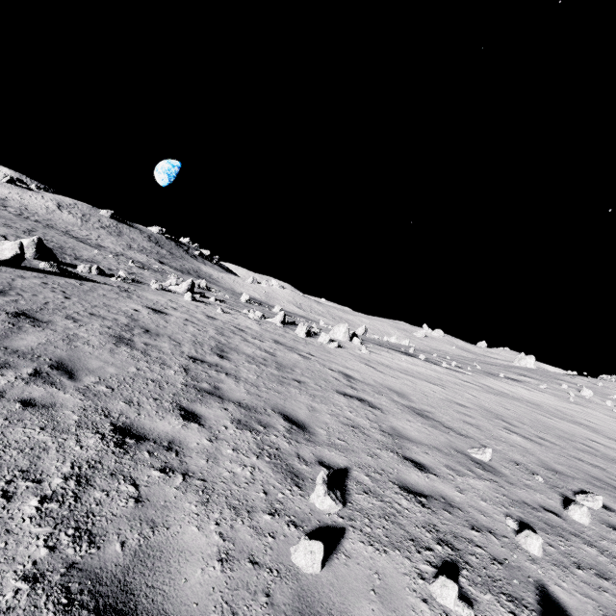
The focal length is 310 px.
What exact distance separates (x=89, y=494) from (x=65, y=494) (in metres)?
0.19

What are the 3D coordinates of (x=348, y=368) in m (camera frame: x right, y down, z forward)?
(1.66, 2.44, 12.48)

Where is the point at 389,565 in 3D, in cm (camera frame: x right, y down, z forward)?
(82, 260, 311)

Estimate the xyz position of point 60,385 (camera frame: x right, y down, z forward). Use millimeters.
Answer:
(-3778, 1181, 4695)

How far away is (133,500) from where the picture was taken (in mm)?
2967

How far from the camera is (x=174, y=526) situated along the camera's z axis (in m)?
2.82

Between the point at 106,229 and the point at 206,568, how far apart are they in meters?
89.4

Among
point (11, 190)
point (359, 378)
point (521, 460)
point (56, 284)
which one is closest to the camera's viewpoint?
point (521, 460)

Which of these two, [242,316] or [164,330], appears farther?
[242,316]

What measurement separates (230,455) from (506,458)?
6.80 metres

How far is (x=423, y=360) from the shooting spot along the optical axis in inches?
805

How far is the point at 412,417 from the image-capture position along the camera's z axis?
841cm

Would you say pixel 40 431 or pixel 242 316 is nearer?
pixel 40 431

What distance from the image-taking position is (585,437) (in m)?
12.0

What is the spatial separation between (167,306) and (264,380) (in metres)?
9.91

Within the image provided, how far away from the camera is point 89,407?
4.33m

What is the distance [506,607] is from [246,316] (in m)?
19.3

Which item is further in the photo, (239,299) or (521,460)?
(239,299)

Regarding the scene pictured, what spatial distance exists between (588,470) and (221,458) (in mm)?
9947

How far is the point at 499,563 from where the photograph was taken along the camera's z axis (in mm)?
3633

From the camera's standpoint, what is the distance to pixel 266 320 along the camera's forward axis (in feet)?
70.8

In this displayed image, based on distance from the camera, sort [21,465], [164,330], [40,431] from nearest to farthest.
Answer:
[21,465], [40,431], [164,330]

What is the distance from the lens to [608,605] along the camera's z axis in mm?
3473
